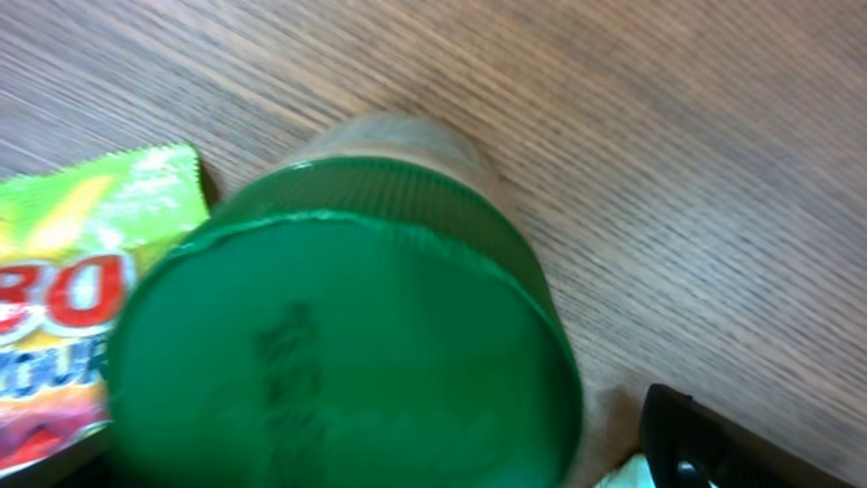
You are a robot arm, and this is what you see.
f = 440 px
> Panning a tight window horizontally from the green lid at pixel (342, 354) toward the packet at pixel (95, 218): is that a pan to the right or left?
a: left
b: right
a
> Always grabbing the leftmost remaining item in view, which of the packet at pixel (95, 218) or the green lid at pixel (342, 354) gets picked second?
a: the green lid
b: the packet
a
> With depth measured from the camera, does `depth(the packet at pixel (95, 218)) > depth(the green lid at pixel (342, 354))` hold?
a: yes
b: no
a
> If a lamp at the camera lit two equally pale objects, which would get more light, the green lid at pixel (342, 354) or the packet at pixel (95, 218)?
a: the packet
b: the green lid
b
